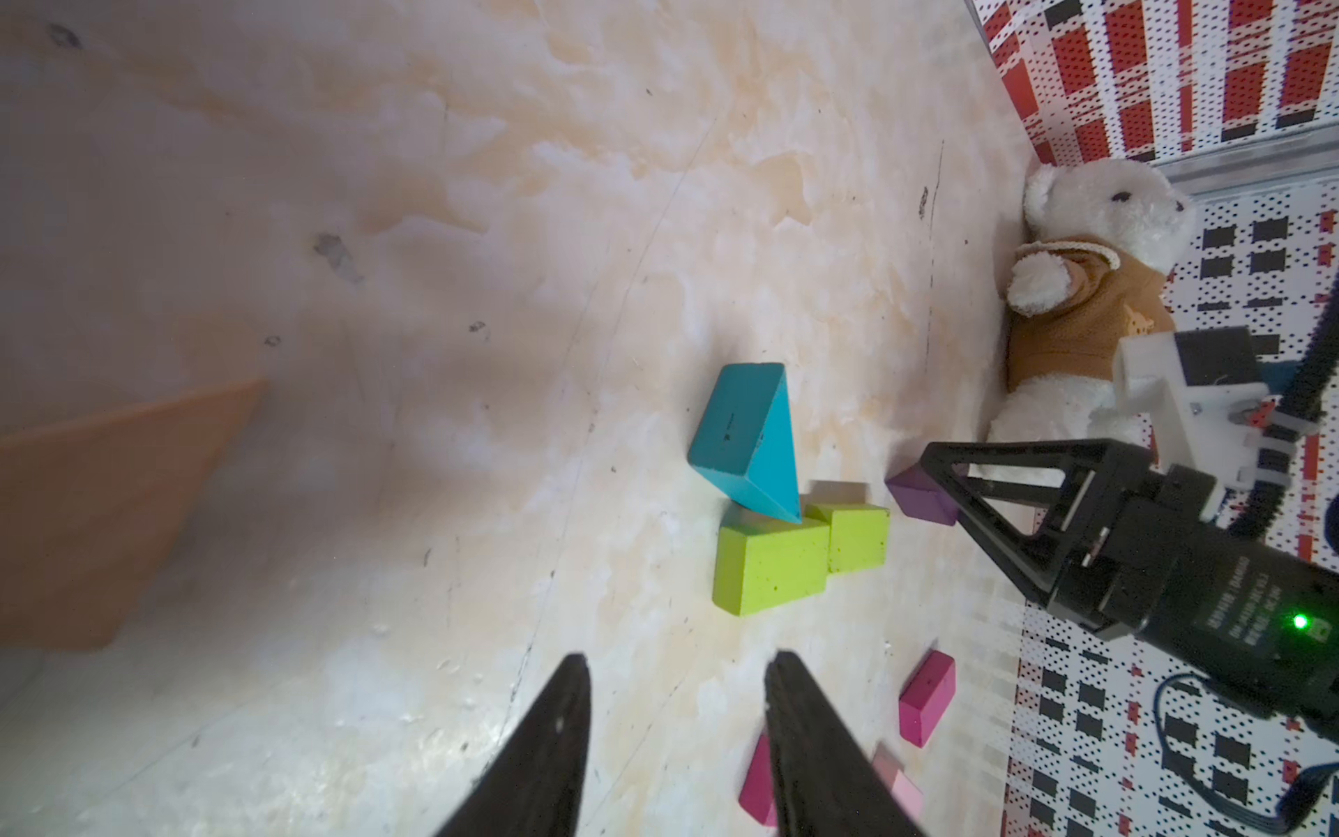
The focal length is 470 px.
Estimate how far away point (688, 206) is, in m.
0.17
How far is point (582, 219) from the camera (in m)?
0.14
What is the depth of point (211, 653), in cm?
9.3
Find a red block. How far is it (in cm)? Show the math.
Position in the image: (927, 695)
Opposite edges: (903, 737), (950, 657)
Span in the image = √((950 − 903)² + (737 − 657)²) = 93 px
Actual span ≈ 6.4 cm
Depth = focal length × actual span / span in the image = 470 × 6.4 / 93 = 32.3 cm
